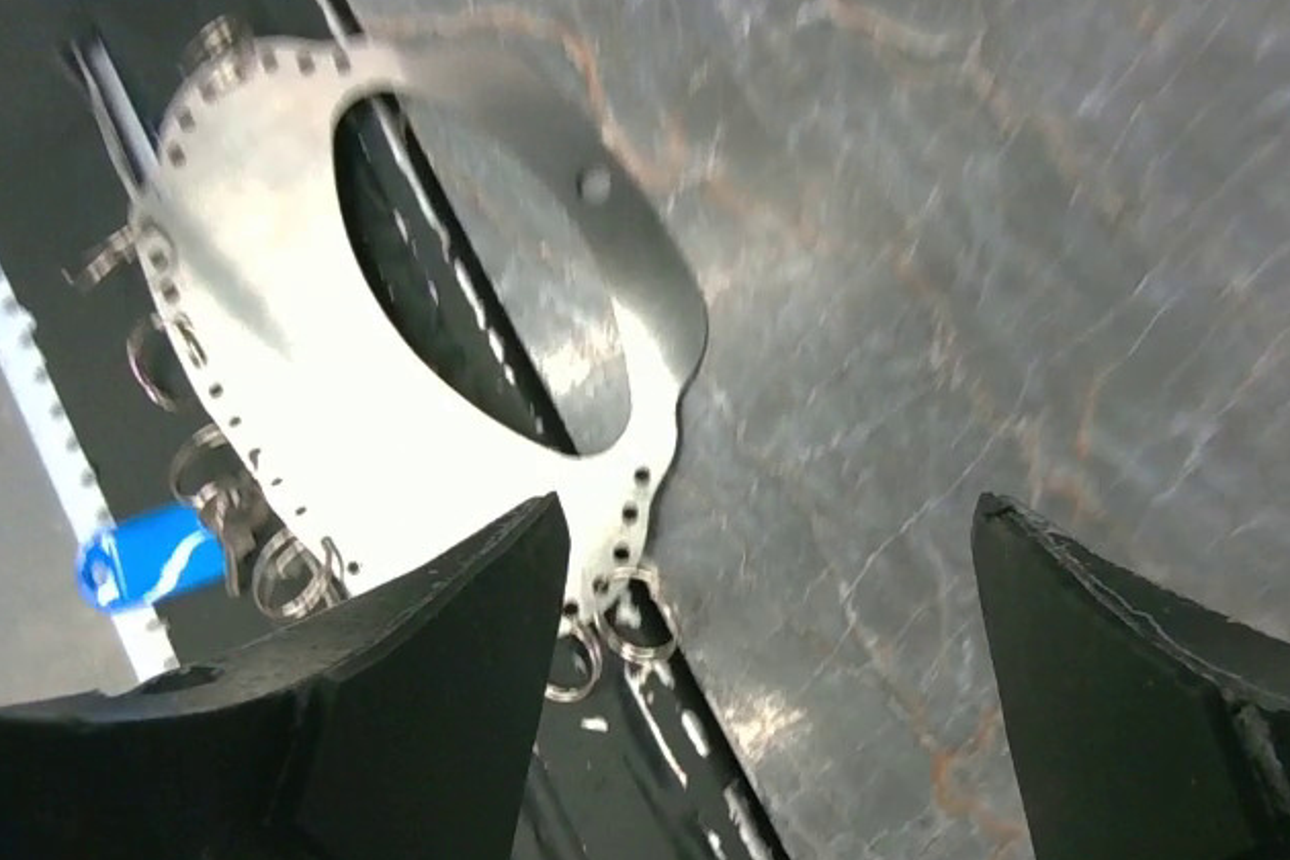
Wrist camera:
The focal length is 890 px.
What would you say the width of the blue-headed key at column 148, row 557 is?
0.9 in

